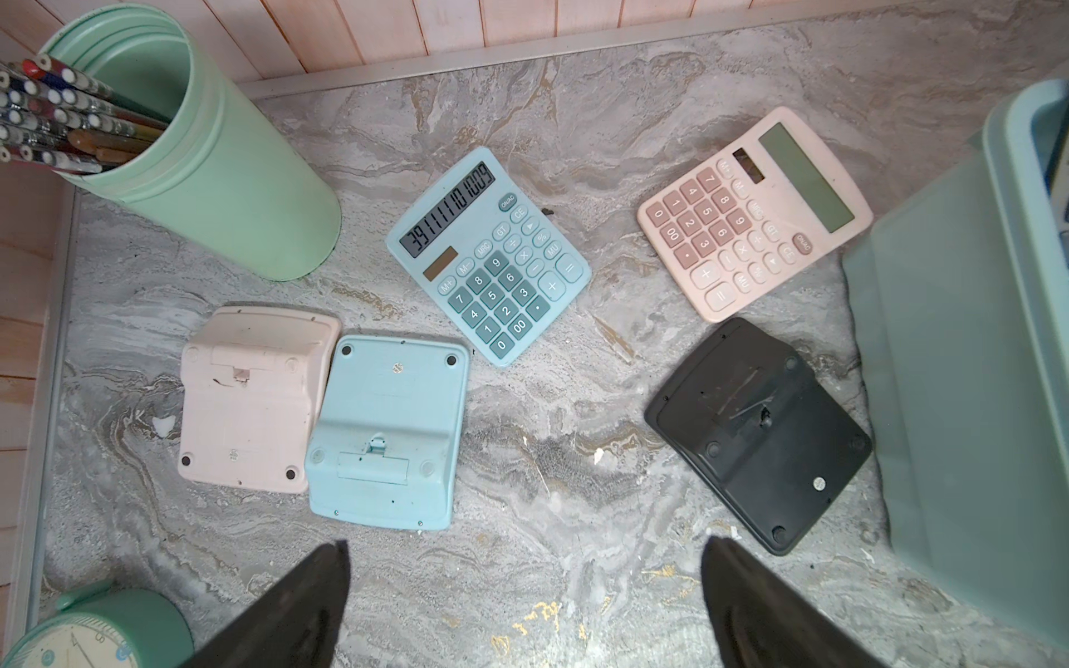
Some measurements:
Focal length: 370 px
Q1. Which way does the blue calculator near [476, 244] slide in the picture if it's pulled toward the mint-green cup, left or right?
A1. Left.

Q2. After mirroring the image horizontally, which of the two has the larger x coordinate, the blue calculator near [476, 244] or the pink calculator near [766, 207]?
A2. The blue calculator.

